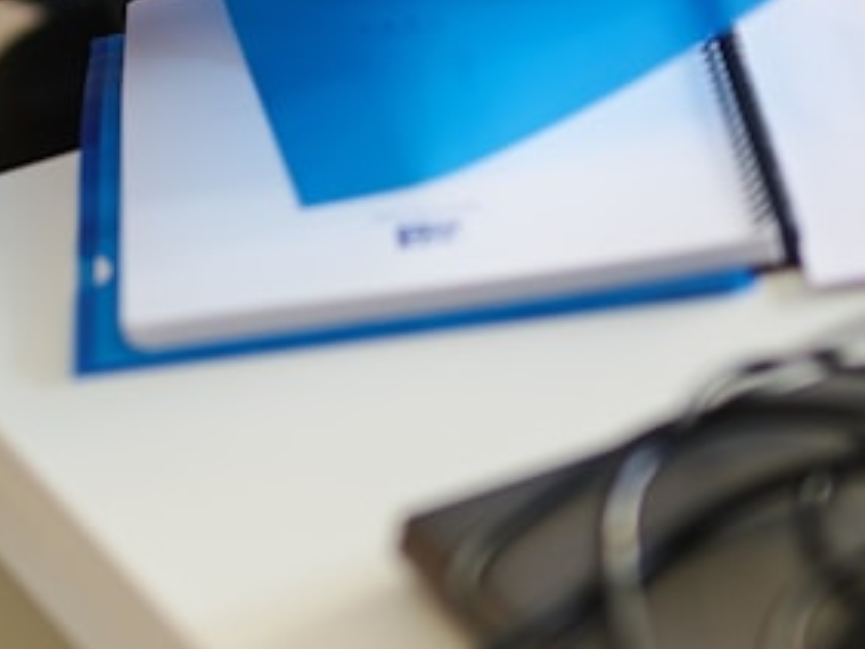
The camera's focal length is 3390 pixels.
(1) Along the viewing direction, how far away is the blue binder near [106, 266] (inches)?
Solution: 43.1 inches
